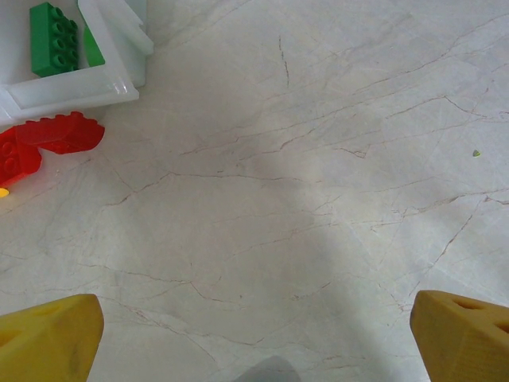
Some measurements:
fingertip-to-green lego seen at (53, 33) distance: 30.0 cm
